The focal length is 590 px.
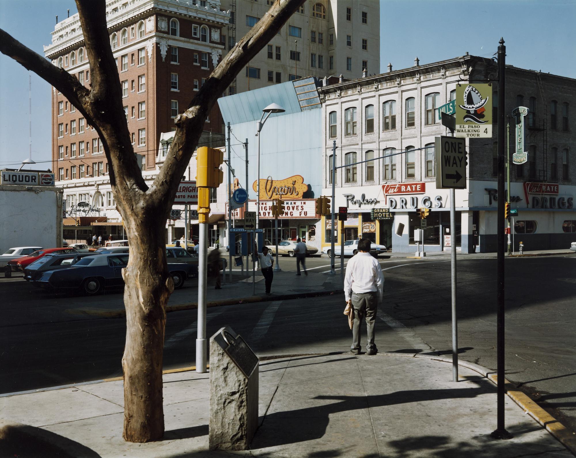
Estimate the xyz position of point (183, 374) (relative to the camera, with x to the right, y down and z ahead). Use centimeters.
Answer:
(-148, 204, 828)

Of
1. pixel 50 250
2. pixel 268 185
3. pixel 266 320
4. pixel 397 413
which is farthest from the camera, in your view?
pixel 268 185

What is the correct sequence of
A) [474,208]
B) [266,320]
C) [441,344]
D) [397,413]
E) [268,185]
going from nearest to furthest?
[397,413], [441,344], [266,320], [474,208], [268,185]

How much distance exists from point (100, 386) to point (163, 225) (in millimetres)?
3091

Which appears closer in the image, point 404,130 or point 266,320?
point 266,320

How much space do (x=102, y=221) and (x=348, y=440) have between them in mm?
69933

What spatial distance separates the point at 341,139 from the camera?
168ft

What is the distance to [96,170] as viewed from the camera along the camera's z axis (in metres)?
75.2

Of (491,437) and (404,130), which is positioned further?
(404,130)

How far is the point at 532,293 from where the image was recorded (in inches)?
715

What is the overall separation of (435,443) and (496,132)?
4571 centimetres

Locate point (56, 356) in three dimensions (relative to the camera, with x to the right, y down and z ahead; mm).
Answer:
(-4006, 2201, 10148)

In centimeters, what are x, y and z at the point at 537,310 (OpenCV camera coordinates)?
(630, 205, 1483)

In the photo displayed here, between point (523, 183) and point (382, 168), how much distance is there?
36.1 ft

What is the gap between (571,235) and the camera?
49219 mm

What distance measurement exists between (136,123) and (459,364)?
67271 mm

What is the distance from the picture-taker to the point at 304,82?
176 feet

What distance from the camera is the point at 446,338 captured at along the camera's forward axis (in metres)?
11.3

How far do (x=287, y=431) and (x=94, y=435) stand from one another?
6.08ft

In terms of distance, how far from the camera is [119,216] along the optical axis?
69.7 metres

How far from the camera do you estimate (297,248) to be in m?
27.4

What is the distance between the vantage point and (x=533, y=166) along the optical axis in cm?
4725

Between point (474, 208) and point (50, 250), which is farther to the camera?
point (474, 208)
